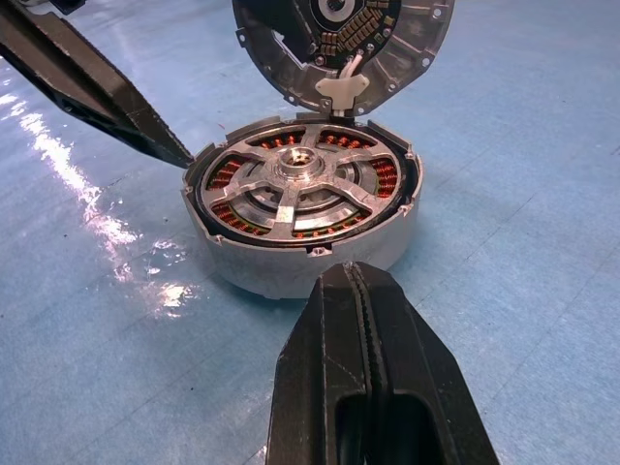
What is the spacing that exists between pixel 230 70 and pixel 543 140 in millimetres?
252

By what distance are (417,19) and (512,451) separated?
154mm

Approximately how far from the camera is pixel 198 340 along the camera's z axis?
0.144 metres

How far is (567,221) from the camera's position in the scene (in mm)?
172

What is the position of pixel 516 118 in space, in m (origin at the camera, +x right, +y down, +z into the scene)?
(0.133, -0.072, 0.240)

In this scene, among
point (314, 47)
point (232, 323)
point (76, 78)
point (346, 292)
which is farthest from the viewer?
point (314, 47)

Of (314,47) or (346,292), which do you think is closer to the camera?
(346,292)

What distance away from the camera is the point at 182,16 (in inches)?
18.20

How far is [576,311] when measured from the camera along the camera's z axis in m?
0.139

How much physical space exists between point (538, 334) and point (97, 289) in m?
0.177

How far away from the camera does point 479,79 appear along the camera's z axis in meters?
0.281

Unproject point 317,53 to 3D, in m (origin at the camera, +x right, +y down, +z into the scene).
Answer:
(0.005, -0.083, 0.176)

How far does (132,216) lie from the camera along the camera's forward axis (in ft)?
0.663

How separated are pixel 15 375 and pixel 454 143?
23.8 centimetres

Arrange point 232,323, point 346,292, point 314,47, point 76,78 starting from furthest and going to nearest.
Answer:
point 314,47, point 232,323, point 76,78, point 346,292

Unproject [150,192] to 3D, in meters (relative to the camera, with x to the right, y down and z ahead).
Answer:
(-0.088, -0.023, 0.216)

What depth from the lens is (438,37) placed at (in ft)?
0.496

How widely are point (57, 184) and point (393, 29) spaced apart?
209 mm

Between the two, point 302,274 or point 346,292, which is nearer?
point 346,292

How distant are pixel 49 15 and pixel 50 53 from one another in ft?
0.039

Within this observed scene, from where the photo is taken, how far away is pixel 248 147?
0.174 meters

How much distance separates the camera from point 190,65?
1.159ft

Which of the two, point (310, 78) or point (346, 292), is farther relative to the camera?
point (310, 78)
